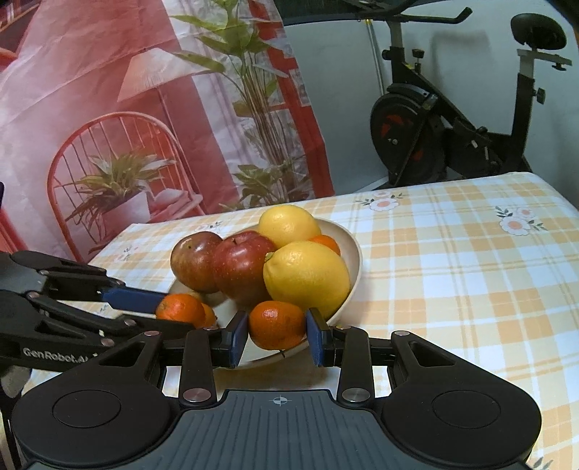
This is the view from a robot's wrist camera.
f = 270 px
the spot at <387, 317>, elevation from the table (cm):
0.0
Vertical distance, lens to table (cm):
16.1
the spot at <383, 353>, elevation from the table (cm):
8.0
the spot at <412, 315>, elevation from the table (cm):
0.0
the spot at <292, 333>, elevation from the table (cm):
5.7
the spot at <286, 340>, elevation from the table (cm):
5.5
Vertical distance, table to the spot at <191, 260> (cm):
5.2
